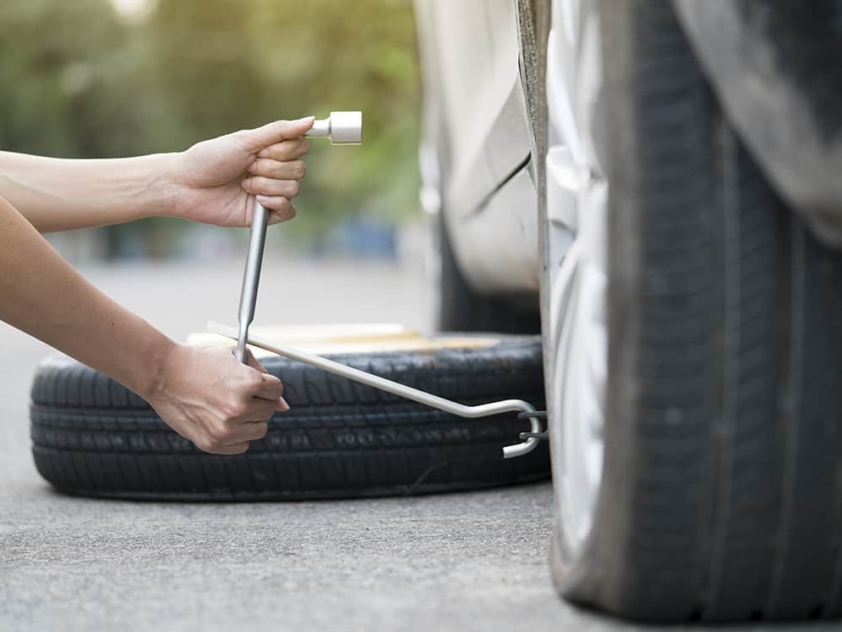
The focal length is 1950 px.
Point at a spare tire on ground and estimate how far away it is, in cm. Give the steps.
Location: (307, 434)
Opposite edges: (34, 447), (543, 402)
Apparent span = sqrt((543 - 34)**2 + (447 - 402)**2) = 511 px
Real span ~ 53.0 cm
Distance = focal length * real span / apparent span = 1950 * 53.0 / 511 = 202.3 cm
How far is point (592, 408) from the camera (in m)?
1.428
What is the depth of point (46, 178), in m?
1.919
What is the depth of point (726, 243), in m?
1.336
